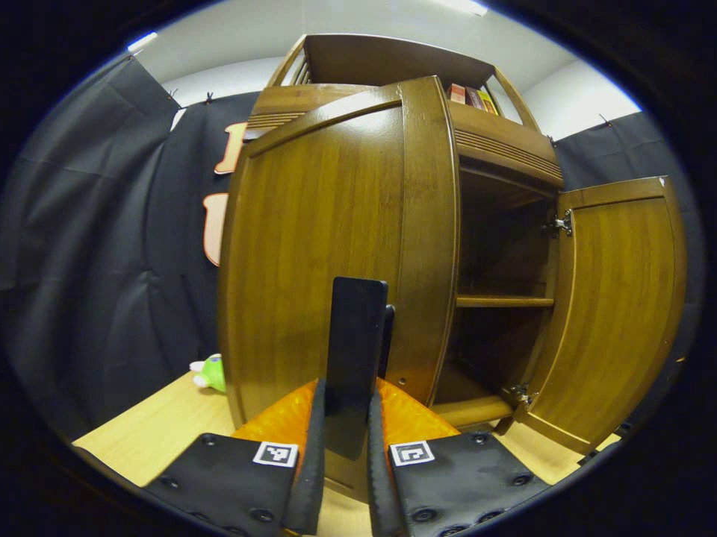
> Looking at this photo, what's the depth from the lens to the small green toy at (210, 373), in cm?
47.7 cm
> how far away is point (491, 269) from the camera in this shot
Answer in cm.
58.6 cm
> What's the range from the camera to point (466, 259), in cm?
67.4 cm
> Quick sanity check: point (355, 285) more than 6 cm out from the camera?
Yes
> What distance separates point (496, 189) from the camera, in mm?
372 mm
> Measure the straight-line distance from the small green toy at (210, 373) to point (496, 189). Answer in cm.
80.3 cm
